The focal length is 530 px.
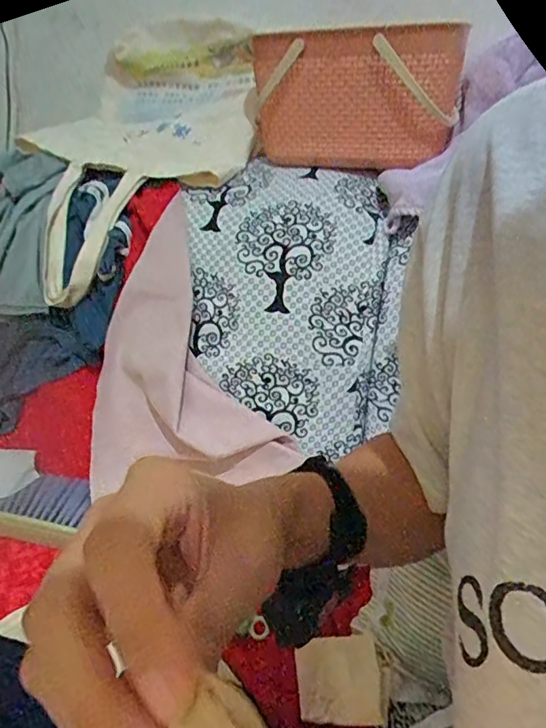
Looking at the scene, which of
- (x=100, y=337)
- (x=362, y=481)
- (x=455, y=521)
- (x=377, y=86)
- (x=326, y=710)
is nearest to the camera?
(x=455, y=521)

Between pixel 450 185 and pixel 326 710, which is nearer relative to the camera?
pixel 450 185

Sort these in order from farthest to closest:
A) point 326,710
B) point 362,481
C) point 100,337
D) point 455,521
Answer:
point 100,337
point 326,710
point 362,481
point 455,521

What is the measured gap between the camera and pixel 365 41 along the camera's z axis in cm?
60.5

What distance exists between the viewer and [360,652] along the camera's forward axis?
50.6 cm

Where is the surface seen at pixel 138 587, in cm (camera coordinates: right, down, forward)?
(-4.0, 6.7, 15.9)

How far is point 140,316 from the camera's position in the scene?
0.678m

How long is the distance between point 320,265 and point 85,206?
1.130 ft

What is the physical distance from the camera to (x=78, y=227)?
73.2 centimetres

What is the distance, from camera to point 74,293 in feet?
2.265

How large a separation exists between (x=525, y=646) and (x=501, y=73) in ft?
2.376

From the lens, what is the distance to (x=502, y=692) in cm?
20.7

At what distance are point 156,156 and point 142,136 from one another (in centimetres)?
6.1

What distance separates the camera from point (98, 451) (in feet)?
2.036

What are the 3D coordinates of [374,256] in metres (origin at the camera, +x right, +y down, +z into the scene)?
(0.124, -0.131, 0.646)

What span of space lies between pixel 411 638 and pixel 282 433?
252 mm

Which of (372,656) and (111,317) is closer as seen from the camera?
(372,656)

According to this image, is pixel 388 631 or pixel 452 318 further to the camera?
pixel 388 631

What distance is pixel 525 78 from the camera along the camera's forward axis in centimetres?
69.3

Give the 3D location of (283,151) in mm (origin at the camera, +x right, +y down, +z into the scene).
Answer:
(14, -286, 714)

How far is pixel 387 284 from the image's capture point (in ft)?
2.120

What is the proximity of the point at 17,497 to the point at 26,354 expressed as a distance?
197 mm

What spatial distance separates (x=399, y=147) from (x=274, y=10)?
0.265 metres
